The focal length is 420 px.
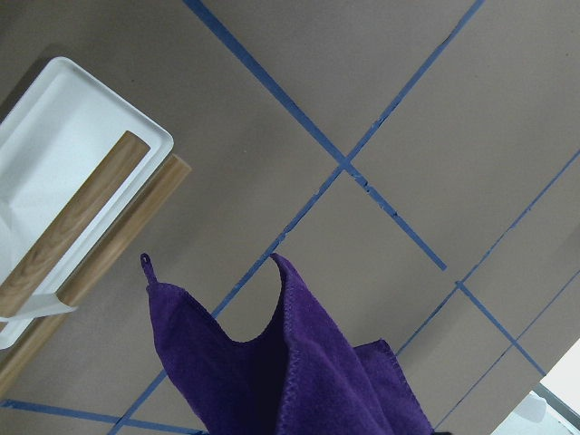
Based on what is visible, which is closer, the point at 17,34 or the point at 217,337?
the point at 217,337

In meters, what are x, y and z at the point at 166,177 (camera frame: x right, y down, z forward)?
(-0.079, -0.027, 0.268)

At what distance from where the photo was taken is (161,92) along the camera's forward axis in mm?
342

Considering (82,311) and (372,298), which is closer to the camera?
(82,311)

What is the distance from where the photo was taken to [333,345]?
18.7cm

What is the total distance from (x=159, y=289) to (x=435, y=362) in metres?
0.796

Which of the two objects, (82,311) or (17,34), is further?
(82,311)

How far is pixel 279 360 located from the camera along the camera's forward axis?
17.2cm

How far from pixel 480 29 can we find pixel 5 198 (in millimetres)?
503

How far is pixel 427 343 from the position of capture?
790mm

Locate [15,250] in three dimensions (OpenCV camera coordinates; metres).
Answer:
(-0.223, 0.025, 0.341)

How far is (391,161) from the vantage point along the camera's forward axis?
51.0 centimetres

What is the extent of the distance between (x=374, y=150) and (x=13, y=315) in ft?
1.255

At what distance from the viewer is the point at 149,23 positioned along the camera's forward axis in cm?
31.3

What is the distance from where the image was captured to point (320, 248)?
52.2 cm

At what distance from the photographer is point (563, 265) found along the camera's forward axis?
3.071 ft

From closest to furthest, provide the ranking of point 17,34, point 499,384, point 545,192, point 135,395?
1. point 17,34
2. point 135,395
3. point 545,192
4. point 499,384

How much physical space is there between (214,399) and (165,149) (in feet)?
0.831

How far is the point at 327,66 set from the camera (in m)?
0.404

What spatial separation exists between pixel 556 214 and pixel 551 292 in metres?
0.274

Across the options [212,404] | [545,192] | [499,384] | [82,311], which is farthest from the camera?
[499,384]

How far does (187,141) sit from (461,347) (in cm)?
75.3

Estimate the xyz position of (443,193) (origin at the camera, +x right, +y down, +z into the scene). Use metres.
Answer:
(0.215, -0.037, 0.592)
